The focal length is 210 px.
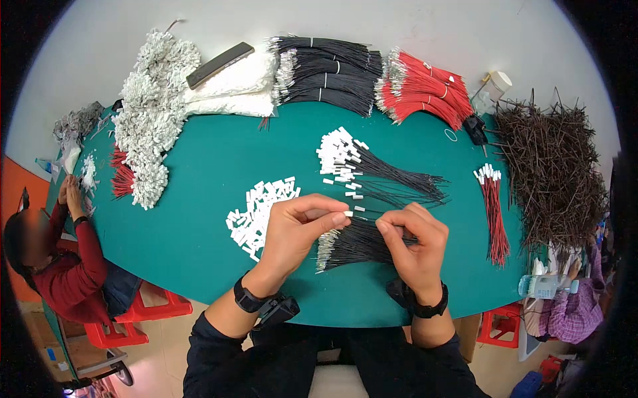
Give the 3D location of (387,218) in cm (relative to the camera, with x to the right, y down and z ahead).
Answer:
(8.5, 1.8, 22.9)

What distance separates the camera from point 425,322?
0.889 ft

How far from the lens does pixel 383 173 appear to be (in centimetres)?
38.2

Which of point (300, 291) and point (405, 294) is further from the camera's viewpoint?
point (300, 291)

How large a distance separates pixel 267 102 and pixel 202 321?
45.3 cm

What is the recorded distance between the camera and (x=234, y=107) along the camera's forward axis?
15.80 inches

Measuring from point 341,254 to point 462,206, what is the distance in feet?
0.983

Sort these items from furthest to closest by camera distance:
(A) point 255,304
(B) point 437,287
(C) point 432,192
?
(C) point 432,192 → (A) point 255,304 → (B) point 437,287

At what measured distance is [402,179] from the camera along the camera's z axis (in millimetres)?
377

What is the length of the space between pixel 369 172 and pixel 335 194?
0.265ft

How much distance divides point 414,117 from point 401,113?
0.053m

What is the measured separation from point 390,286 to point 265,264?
193 millimetres

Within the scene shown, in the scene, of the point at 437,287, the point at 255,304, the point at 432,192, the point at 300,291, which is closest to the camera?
the point at 437,287

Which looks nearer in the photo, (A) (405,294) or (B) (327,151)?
(A) (405,294)

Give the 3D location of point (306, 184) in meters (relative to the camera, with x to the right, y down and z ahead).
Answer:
(-0.015, -0.035, 0.386)

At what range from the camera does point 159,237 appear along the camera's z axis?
1.214 feet

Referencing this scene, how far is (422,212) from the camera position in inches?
8.46

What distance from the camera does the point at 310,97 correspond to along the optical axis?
1.386 feet

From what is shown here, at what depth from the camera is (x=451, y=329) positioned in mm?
254

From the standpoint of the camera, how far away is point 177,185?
1.286ft

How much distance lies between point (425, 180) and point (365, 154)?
138mm

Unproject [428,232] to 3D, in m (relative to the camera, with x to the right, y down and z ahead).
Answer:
(0.124, 0.032, 0.196)
